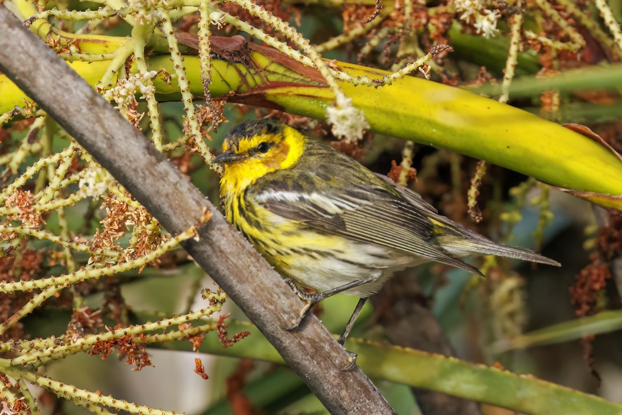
Q1. I'm curious how long the small bird at pixel <336, 216> is. I need it in meters.
A1. 0.128 m

Q2. The bumpy pale green stem at pixel <114, 333> from the small bird at pixel <336, 216>, distance? I need it in meters.
A2. 0.111 m

Q3. Please report the distance between the lens and the bumpy pale green stem at pixel <114, 333>. I need it in meters.
A3. 0.292 m

